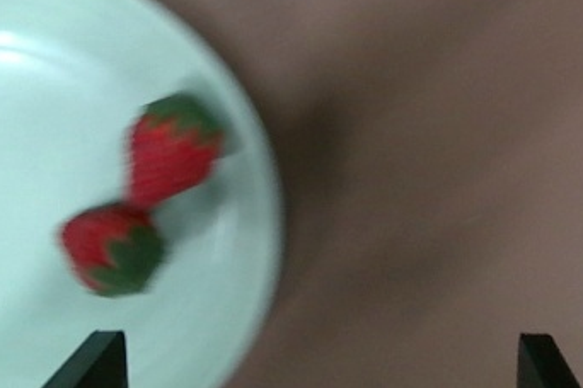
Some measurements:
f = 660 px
<question>Do you know how wide the strawberry seen at (178, 136) is? Round it.</question>
<answer>Approx. 3 cm.</answer>
<question>How much distance separates the camera from the strawberry seen at (178, 136)? Round it.</question>
<answer>Approx. 22 cm.</answer>
